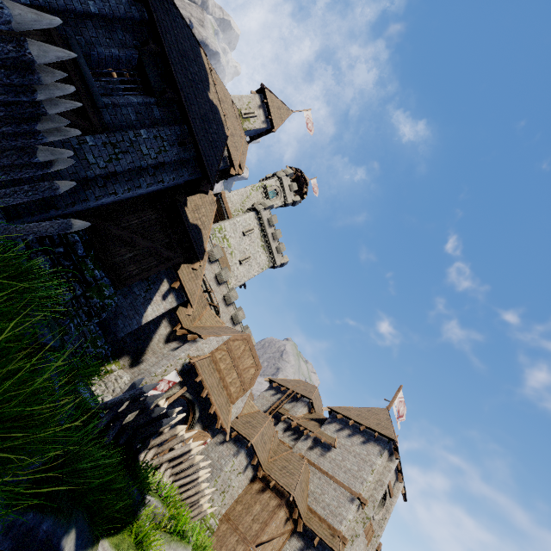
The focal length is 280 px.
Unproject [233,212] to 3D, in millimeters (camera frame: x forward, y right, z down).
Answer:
(44906, -6806, -10314)

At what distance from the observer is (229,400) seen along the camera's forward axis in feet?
61.2

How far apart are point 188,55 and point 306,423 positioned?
29.2 m

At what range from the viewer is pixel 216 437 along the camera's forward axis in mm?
21422

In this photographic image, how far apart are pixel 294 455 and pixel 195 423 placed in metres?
10.7

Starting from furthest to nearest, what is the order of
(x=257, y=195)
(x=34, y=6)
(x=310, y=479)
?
(x=257, y=195) > (x=310, y=479) > (x=34, y=6)

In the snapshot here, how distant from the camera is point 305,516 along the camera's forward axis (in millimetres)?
20031

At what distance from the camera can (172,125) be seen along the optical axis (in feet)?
29.4

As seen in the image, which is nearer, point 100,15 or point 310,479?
point 100,15

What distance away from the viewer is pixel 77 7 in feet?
22.8

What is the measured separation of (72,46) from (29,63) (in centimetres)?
570

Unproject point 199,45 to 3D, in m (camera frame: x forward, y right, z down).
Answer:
(10.81, -2.99, -9.04)

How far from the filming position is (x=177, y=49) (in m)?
8.96

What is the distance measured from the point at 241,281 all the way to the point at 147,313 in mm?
29090

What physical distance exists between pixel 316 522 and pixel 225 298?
23.1 meters

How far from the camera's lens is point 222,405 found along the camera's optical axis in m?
17.7

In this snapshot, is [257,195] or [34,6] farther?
[257,195]

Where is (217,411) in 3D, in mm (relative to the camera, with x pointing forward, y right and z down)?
(17094, -3606, 8467)

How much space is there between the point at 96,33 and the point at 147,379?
14.3m

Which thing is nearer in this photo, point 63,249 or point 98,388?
point 63,249

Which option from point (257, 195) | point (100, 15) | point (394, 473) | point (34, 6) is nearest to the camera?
point (34, 6)

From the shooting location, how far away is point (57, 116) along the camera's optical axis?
12.7ft

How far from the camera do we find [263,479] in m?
20.4
